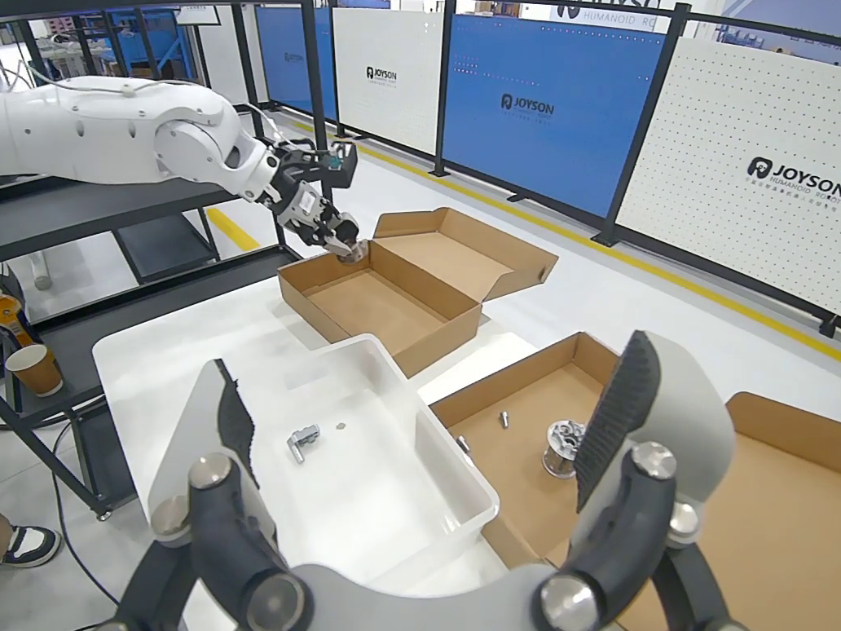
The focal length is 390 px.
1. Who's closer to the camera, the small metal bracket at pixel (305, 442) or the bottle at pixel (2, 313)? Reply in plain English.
Should be the small metal bracket.
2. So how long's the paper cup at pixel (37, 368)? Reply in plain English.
It measures roughly 109 mm.
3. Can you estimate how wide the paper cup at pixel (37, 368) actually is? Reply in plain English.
It's about 78 mm across.
